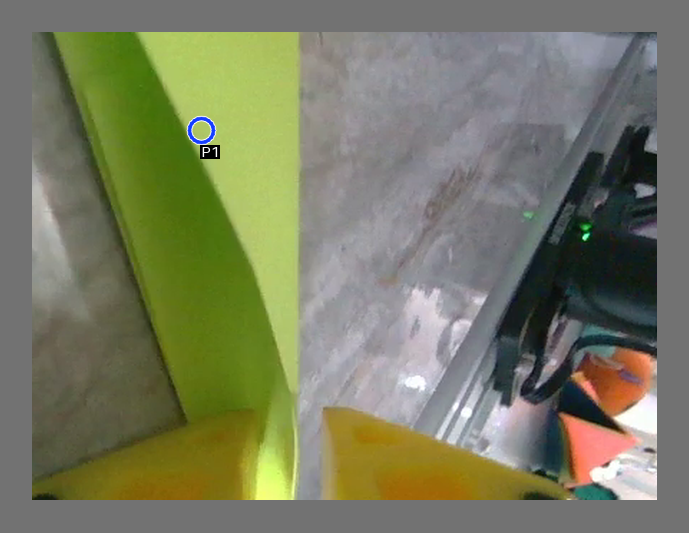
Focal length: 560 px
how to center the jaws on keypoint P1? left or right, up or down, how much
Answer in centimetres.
Left by 1.0 centimetres / up by 5.3 centimetres
